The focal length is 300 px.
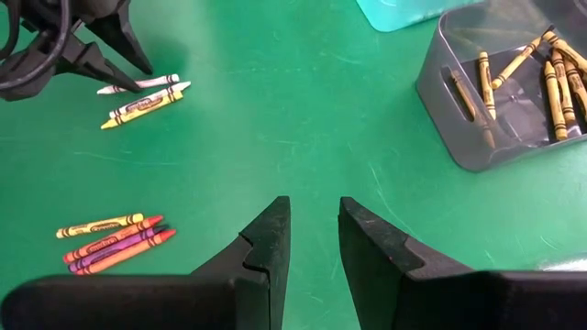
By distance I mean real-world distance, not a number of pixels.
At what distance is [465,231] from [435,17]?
10.03 inches

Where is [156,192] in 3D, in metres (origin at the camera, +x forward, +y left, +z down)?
(0.294, 0.134, 0.029)

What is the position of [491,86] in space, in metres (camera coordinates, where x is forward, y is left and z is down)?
(0.310, -0.210, -0.080)

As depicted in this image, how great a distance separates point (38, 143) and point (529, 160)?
511mm

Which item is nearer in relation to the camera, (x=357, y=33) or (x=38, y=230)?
(x=38, y=230)

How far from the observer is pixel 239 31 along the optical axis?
14.34 inches

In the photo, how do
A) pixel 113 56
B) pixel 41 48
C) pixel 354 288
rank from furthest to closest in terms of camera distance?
1. pixel 113 56
2. pixel 41 48
3. pixel 354 288

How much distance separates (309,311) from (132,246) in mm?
169

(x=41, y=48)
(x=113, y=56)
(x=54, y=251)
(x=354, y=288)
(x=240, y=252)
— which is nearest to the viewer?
(x=240, y=252)

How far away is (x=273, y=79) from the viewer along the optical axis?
338 mm

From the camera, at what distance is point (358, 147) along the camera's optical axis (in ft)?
1.001

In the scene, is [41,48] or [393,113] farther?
[393,113]

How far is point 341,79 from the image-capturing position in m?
0.335

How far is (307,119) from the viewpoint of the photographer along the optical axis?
1.044 feet

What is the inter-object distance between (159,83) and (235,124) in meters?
0.105

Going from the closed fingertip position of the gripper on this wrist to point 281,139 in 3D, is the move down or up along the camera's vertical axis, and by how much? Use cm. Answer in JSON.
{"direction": "up", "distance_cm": 4.3}

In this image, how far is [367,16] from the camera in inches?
14.15

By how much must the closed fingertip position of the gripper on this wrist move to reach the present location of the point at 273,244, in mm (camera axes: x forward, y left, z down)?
(-40, 15, 0)

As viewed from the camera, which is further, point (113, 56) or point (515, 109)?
point (113, 56)

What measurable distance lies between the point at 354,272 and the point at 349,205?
0.021 metres

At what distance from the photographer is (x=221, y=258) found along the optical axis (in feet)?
0.207

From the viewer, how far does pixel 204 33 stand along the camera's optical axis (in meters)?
0.365

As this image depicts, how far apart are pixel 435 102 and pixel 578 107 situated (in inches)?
6.12

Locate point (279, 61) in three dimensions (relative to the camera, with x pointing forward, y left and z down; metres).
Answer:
(0.346, 0.014, -0.118)

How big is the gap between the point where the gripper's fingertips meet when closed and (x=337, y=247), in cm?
17.5

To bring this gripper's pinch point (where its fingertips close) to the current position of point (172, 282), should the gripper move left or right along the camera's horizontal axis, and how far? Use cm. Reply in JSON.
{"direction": "left", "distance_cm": 2.4}

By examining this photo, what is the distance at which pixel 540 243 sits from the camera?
0.266 m
